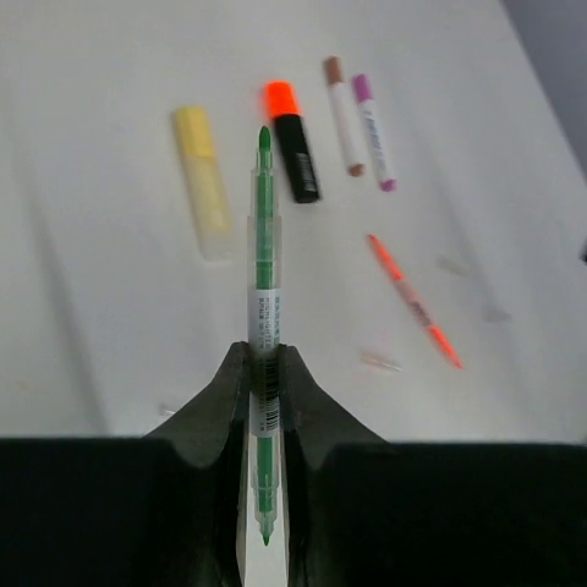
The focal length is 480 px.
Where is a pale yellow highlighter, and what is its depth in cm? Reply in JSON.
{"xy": [202, 184], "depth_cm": 33.3}
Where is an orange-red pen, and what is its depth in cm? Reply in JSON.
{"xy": [413, 300], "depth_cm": 40.7}
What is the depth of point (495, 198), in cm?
51.7
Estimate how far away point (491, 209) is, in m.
0.51
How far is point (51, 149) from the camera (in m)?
0.30
